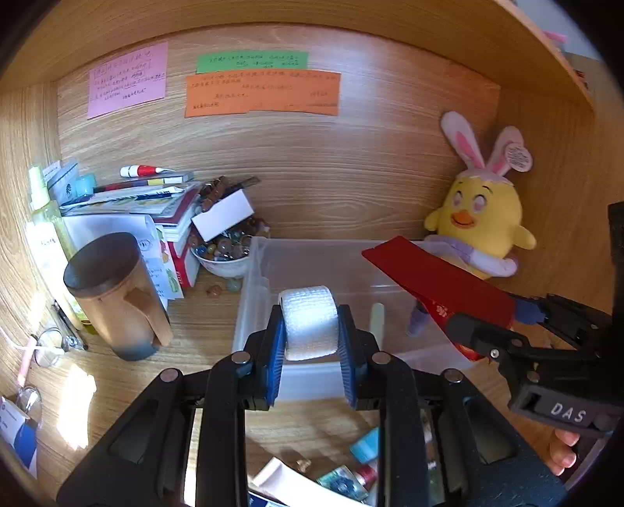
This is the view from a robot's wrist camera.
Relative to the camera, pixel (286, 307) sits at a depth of 11.1 cm.
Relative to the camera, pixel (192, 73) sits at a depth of 21.9 cm.
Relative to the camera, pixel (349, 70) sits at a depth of 25.6 cm.
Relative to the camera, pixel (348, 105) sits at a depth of 28.7 cm.
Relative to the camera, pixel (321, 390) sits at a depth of 17.7 cm.
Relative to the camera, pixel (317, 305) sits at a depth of 11.2 cm.
